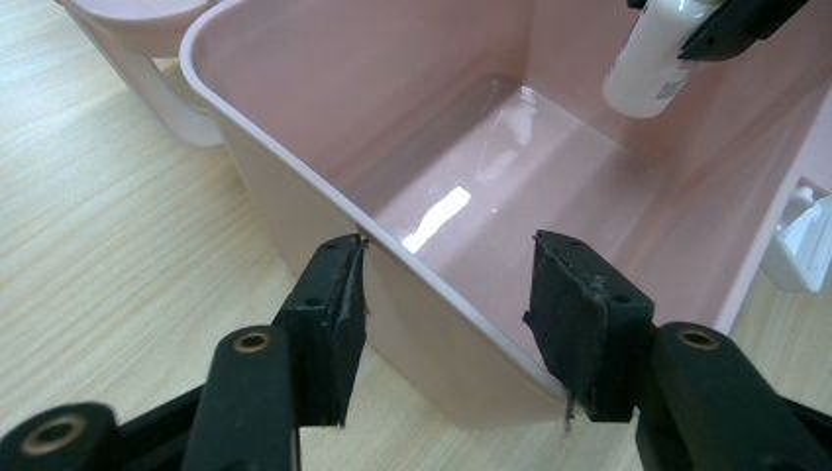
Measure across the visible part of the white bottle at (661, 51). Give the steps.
Real size ≈ 2.8 cm
Endpoints: (631, 35), (693, 69)
Size in the image = √((693 − 631)² + (69 − 35)²) = 71 px
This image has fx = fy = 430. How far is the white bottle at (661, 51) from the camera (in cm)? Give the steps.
Distance = focal length × real size ÷ size in the image = 430 × 2.8 ÷ 71 = 17.0 cm
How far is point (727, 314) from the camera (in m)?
0.09
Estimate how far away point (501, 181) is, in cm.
26.4
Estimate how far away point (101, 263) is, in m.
0.22
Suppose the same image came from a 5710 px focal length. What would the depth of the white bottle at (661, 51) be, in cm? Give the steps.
Distance = focal length × real size ÷ size in the image = 5710 × 2.8 ÷ 71 = 225.2 cm
